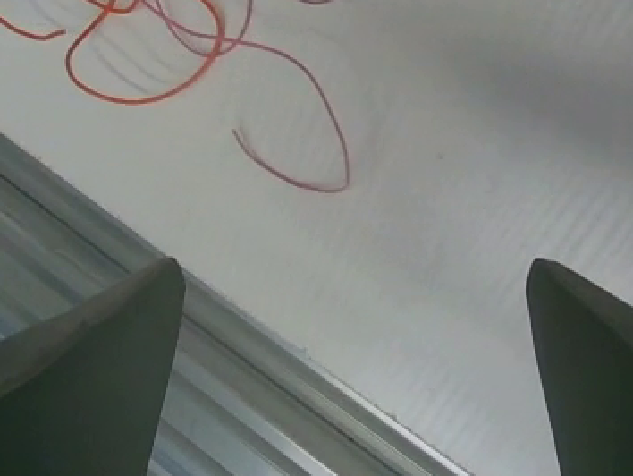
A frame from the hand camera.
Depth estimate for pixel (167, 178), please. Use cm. 29.5
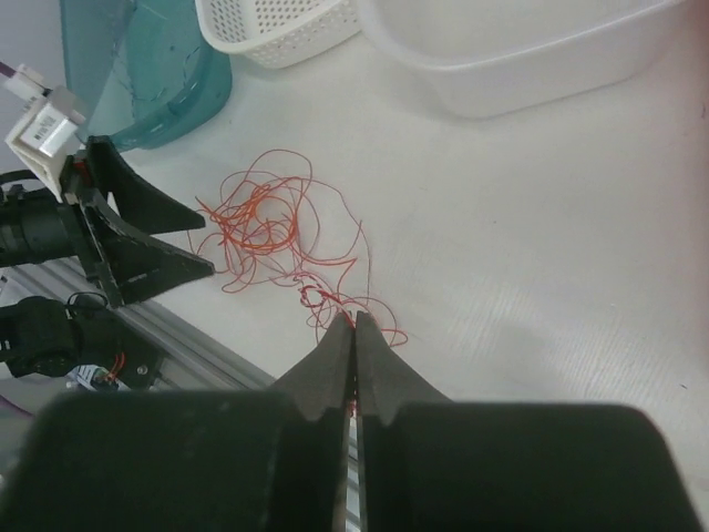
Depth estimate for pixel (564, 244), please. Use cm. 41.7
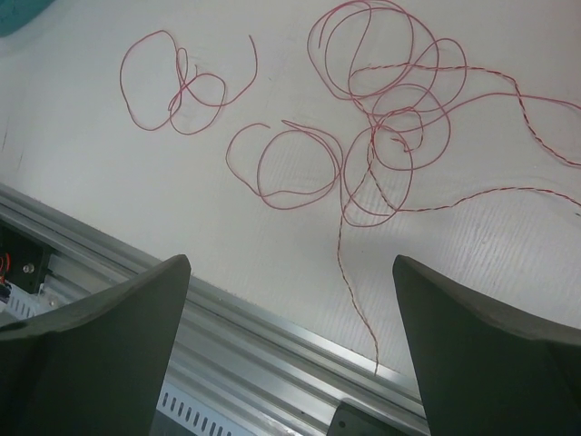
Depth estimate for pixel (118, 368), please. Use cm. 9.1
